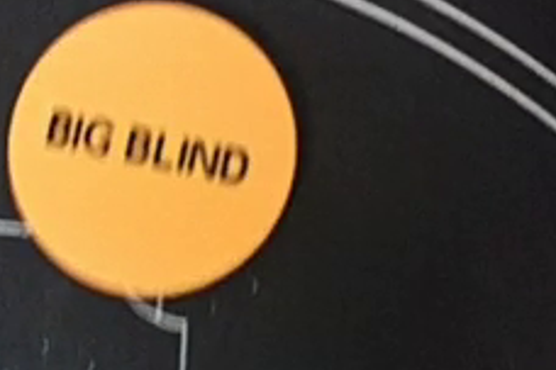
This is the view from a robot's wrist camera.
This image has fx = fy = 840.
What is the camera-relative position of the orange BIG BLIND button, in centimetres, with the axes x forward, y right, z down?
(13.9, -2.6, -0.7)
